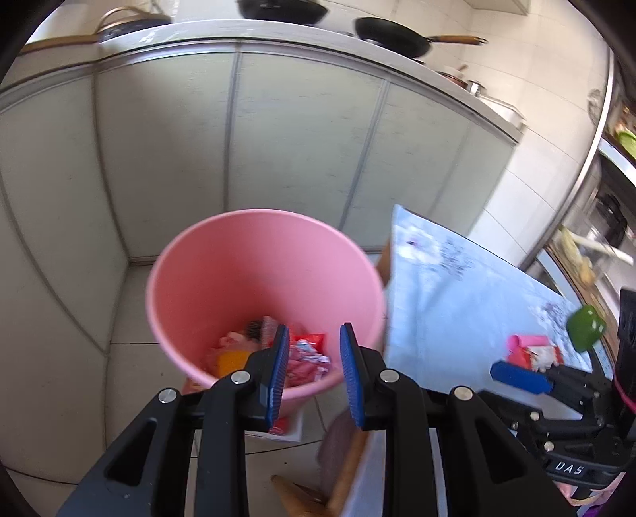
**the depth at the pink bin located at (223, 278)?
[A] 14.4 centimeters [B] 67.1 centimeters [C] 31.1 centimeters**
C

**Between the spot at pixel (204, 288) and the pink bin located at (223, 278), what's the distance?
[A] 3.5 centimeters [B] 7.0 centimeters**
A

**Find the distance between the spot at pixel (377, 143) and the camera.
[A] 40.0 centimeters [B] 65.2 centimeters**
B

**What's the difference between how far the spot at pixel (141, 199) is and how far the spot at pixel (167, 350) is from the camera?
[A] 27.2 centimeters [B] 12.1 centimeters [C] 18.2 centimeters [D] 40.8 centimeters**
D

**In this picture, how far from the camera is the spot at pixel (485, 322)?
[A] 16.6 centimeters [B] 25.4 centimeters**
B

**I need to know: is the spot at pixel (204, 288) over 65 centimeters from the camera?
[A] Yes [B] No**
B

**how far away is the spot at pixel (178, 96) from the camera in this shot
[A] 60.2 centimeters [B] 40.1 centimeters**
B

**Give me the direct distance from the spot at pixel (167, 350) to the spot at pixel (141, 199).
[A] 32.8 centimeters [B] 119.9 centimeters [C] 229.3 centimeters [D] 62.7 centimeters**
D

